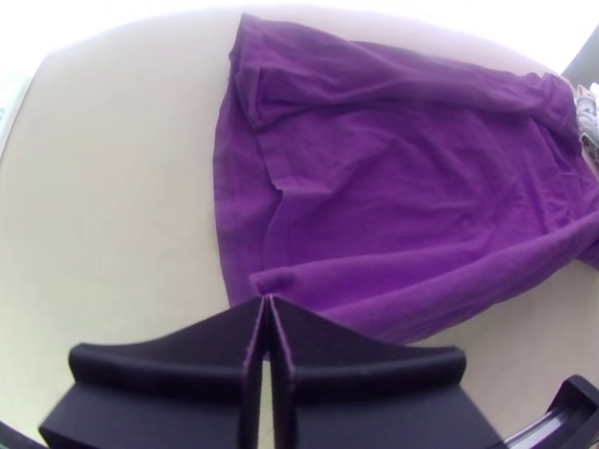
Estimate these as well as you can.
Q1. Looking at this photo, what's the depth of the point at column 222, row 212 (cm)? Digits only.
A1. 19.7

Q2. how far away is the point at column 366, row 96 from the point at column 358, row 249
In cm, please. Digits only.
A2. 13.6

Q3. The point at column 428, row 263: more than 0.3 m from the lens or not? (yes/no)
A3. no

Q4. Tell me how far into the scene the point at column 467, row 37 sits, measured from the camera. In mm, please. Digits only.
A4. 361

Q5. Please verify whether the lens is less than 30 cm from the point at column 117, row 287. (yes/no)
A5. yes

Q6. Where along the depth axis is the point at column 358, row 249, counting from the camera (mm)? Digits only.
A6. 201

